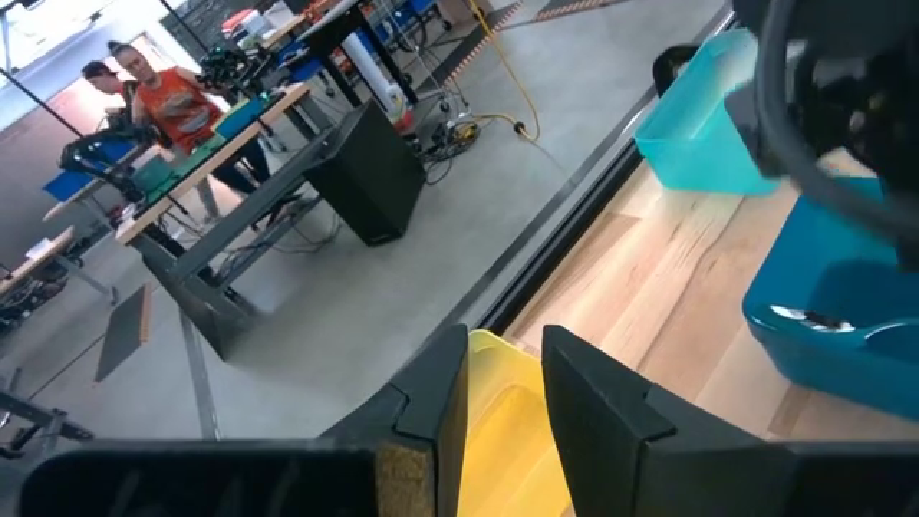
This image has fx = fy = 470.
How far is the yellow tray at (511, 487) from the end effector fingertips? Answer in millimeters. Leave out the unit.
278
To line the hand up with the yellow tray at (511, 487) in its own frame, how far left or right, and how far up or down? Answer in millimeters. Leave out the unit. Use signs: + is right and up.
25, -219
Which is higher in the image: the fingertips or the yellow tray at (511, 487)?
the fingertips
